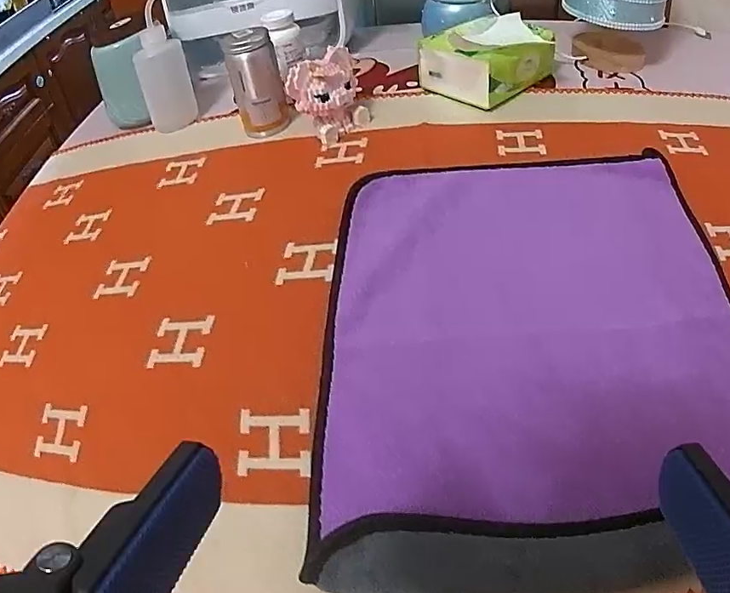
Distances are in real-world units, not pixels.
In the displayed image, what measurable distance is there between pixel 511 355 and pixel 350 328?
0.106 metres

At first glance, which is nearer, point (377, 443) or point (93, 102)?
point (377, 443)

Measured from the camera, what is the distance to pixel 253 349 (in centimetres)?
35.6

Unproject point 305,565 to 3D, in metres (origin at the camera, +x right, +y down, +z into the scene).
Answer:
(-0.032, 0.129, 0.229)

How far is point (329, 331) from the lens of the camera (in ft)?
1.150

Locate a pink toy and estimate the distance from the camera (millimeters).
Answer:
(328, 94), 485 millimeters

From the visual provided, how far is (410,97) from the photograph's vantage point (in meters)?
0.556

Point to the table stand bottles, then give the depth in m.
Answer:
(166, 82), 0.553 m

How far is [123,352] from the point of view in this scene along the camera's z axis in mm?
372

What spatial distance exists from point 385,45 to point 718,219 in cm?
50.3

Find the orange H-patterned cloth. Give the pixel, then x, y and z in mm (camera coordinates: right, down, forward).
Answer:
(113, 302), at (-215, 5, 410)

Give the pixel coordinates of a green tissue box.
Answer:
(487,63)

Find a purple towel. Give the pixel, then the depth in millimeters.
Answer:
(539, 336), 321 millimeters

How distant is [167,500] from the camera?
92 mm

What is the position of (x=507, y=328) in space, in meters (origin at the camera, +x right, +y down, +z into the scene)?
(0.091, 0.021, 0.329)

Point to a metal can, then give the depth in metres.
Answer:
[258,84], 0.501 metres

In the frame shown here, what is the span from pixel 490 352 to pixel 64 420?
12.26 inches

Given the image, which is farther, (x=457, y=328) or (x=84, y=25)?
(x=84, y=25)

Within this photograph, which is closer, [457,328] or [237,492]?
[237,492]

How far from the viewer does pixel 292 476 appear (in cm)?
29.0

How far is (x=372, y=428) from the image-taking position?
29.8 centimetres

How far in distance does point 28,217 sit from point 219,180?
267 mm

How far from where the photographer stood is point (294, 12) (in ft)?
1.942
